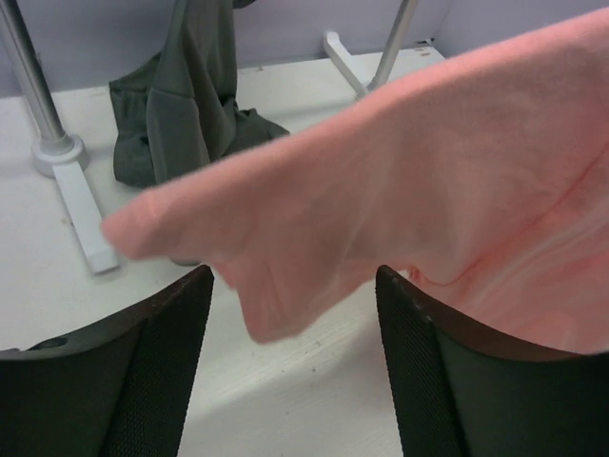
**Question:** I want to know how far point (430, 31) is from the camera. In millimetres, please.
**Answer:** Its depth is about 885 millimetres.

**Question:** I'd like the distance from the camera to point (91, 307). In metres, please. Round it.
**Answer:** Point (91, 307) sits about 0.38 metres away.

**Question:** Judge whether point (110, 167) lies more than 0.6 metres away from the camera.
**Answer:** No.

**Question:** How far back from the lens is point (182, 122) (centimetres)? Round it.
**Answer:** I'd estimate 28 centimetres.

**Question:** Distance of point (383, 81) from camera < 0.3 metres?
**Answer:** No.

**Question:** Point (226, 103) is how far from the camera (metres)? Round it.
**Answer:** Its depth is about 0.52 metres.

